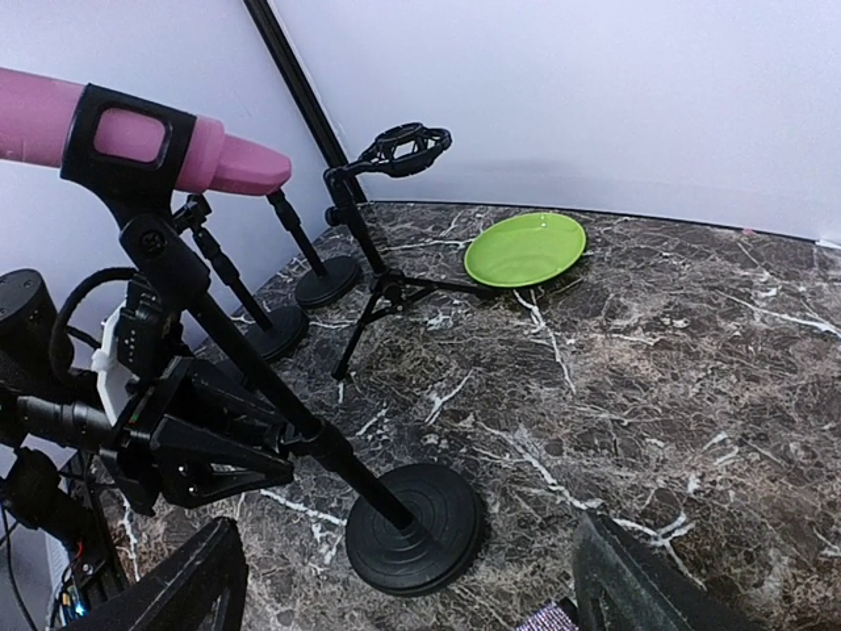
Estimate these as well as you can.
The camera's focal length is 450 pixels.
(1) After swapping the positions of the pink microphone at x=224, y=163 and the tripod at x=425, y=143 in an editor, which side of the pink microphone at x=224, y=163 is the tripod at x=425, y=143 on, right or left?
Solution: Left.
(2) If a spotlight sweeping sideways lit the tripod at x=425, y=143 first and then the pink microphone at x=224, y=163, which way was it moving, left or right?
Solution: Left.
